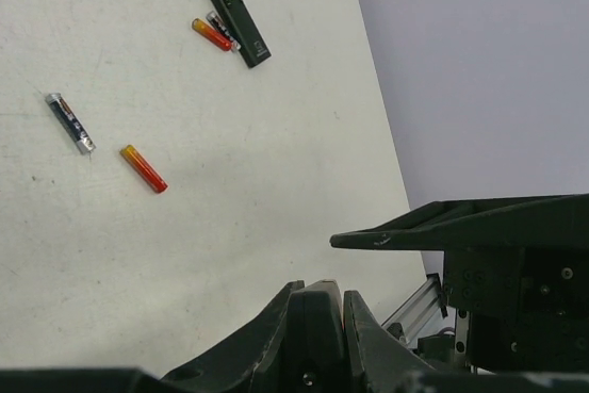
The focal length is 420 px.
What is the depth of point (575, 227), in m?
0.17
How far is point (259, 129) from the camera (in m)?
0.47
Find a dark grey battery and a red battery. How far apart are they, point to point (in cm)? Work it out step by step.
Dark grey battery: at (70, 123), depth ≈ 28.9 cm
Red battery: at (211, 34), depth ≈ 41.4 cm
Offset in the image plane ≈ 13.9 cm
Depth offset = 41.4 - 28.9 = 12.5 cm
Total distance = sqrt(offset in the image plane^2 + depth offset^2) = sqrt(13.9^2 + 12.5^2) = 18.7 cm
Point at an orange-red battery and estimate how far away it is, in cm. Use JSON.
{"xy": [142, 169], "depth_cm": 33.2}
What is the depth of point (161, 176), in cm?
35.4
